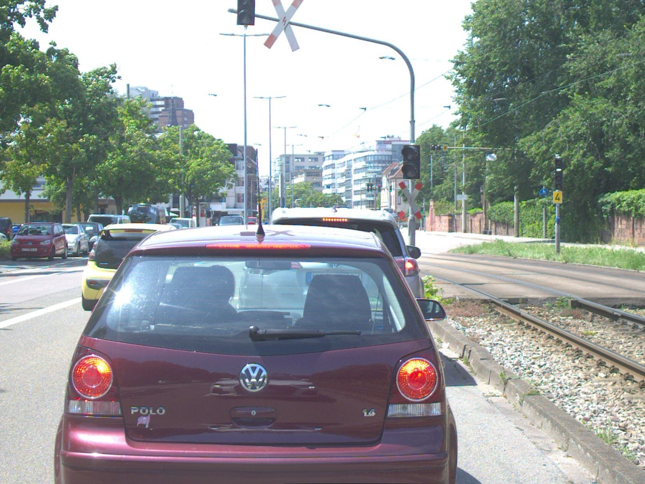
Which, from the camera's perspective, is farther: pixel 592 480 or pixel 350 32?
pixel 350 32

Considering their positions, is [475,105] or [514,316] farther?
[475,105]

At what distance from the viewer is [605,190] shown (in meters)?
68.5

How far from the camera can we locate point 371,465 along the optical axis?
5180 mm

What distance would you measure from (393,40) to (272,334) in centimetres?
2490

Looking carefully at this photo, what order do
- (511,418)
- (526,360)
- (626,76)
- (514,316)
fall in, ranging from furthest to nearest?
(626,76) > (514,316) > (526,360) > (511,418)

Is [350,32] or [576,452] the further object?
[350,32]

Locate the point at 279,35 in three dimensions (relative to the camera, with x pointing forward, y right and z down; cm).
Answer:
(2958, -91, -440)

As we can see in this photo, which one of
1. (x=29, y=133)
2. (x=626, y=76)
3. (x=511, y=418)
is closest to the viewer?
(x=511, y=418)

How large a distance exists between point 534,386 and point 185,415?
23.4 ft

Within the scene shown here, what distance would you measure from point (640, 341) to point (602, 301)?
6.40 m

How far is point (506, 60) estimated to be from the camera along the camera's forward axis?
7447 centimetres

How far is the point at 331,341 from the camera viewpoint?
17.2ft

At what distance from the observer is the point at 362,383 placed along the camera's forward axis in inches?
207

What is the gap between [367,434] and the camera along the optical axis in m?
5.18

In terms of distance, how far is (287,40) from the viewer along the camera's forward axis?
30.1m

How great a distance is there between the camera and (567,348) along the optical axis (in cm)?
1649

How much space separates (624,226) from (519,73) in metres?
12.2

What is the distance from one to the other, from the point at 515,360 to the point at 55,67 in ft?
139

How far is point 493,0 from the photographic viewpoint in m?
71.8

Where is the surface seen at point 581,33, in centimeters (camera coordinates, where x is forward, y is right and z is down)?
(7050, 1319, -1056)

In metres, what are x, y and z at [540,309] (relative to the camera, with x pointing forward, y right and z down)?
(24.01, 3.78, 1.16)

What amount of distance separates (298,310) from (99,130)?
223 feet
